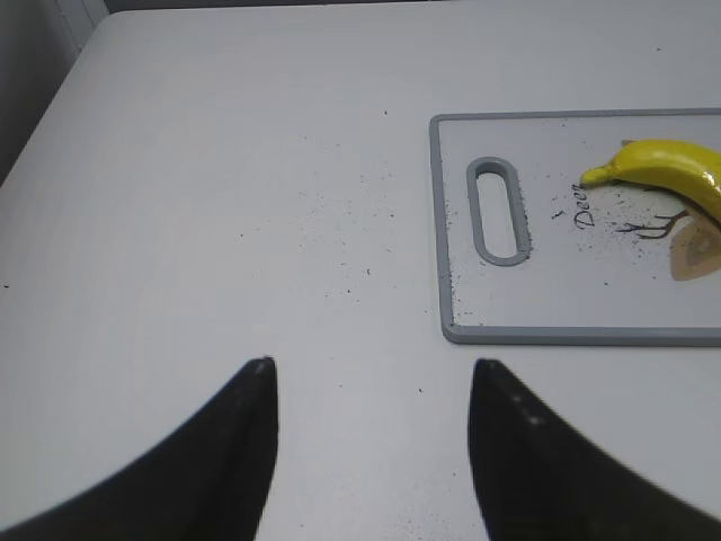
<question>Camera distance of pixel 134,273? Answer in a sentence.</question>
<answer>The depth is 0.415 m.</answer>
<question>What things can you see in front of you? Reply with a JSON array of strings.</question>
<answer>["white table", "cutting board with grey edge", "yellow banana", "gripper fingers"]</answer>
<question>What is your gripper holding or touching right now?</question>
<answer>Nothing, it's empty.</answer>
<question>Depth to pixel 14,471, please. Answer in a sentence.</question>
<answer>I'd say 0.330 m.</answer>
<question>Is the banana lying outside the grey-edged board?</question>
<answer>No, the banana is lying on the board.</answer>
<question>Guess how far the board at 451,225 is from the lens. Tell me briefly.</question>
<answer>0.423 m, roughly.</answer>
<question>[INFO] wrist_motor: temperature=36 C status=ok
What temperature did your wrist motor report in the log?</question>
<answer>36 C</answer>
